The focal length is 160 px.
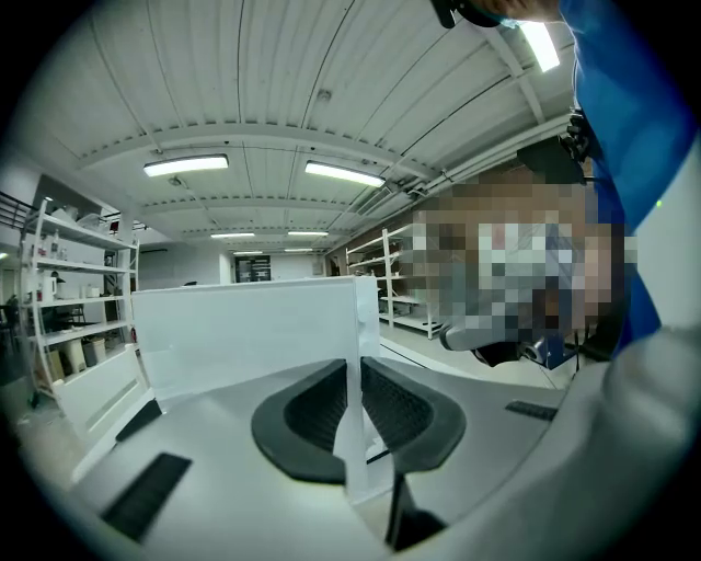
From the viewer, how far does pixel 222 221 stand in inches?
137.54

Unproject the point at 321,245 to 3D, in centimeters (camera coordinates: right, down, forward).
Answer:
(-86.6, -88.5, 462.2)

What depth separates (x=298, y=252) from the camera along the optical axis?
178.53 inches

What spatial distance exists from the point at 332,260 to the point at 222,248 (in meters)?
3.253

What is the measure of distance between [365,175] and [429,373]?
8.510 ft

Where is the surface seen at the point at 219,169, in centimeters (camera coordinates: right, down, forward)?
(-202.0, -164.9, 185.8)

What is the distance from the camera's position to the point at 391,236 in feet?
10.570

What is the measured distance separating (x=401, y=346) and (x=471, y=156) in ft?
10.408

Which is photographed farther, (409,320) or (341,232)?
(341,232)

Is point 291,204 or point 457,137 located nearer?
point 457,137

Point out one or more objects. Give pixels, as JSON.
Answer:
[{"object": "door", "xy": [241, 335]}]

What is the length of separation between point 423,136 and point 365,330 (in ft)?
8.773

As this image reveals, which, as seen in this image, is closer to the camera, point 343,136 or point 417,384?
point 417,384

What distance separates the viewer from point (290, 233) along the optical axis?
4.233 m

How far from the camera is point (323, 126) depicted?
5.189ft

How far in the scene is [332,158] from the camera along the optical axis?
7.120 ft

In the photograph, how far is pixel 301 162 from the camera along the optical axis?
7.167 ft

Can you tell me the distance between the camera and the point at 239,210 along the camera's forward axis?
3.189m
